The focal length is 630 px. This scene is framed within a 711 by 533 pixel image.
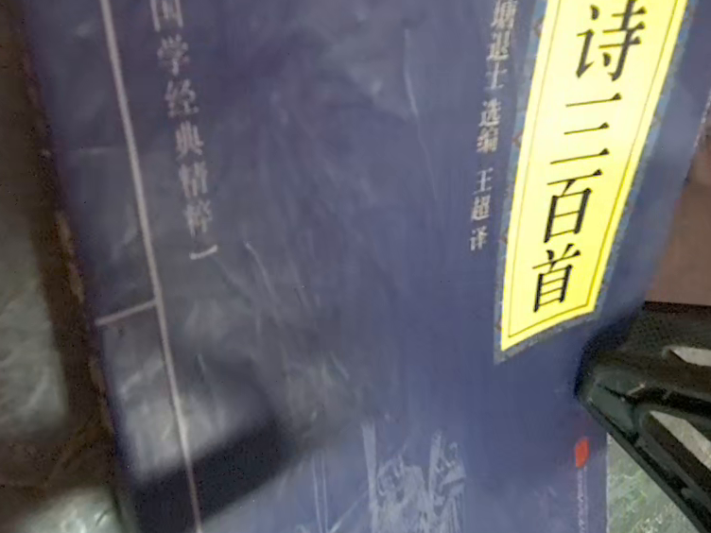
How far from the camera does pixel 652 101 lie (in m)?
0.140

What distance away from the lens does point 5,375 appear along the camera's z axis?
0.087 meters

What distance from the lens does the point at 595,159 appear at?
0.137 meters

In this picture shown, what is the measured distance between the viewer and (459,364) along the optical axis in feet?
0.445

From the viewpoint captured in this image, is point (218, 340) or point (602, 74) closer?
point (218, 340)

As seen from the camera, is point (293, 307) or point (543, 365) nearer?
point (293, 307)

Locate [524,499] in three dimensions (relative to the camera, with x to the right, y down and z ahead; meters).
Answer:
(0.040, 0.054, 0.167)

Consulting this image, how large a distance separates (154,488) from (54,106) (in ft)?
0.181

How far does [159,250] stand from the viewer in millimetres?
86

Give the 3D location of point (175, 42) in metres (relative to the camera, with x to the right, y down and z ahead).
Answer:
(-0.024, -0.027, 0.080)

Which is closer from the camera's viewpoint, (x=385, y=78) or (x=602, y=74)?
(x=385, y=78)

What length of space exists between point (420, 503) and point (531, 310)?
4.6 cm

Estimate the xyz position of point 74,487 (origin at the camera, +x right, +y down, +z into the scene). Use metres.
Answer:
(-0.045, 0.033, 0.098)

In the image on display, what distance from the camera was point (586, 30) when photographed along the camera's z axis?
0.121 meters

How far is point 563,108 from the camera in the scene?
12.6 centimetres

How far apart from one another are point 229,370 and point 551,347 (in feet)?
0.284

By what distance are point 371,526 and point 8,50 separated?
0.104 meters

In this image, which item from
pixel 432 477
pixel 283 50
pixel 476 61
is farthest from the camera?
pixel 432 477

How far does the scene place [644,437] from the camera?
167 mm

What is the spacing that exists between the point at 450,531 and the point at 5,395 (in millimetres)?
101

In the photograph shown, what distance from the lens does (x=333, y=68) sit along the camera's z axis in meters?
0.096

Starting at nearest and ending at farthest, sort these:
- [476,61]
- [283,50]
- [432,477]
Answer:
[283,50] < [476,61] < [432,477]

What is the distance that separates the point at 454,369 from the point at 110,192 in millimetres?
81
